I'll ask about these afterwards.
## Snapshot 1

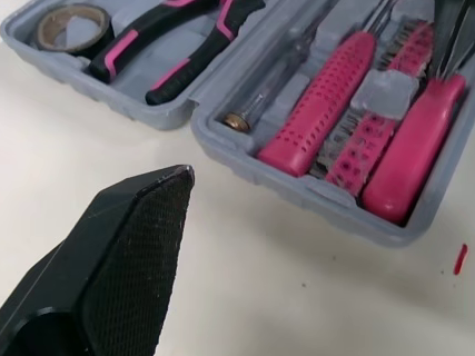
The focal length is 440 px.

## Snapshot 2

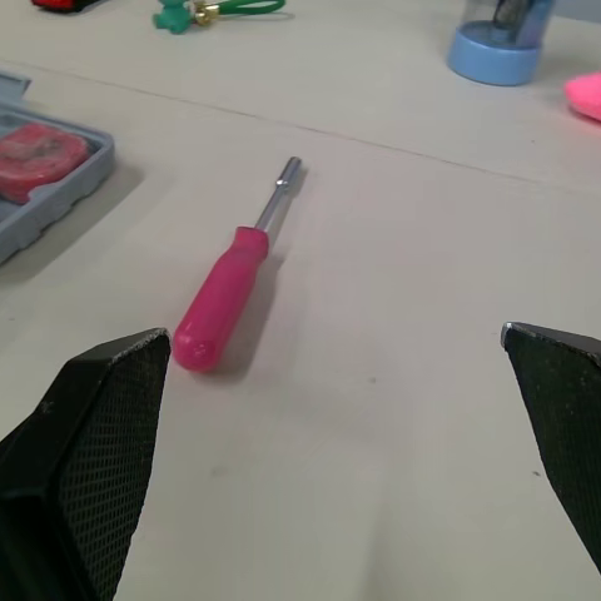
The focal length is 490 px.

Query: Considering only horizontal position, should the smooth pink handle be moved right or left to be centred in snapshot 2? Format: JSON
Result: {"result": "right"}
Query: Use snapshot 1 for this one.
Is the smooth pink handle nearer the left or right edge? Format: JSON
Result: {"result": "right"}
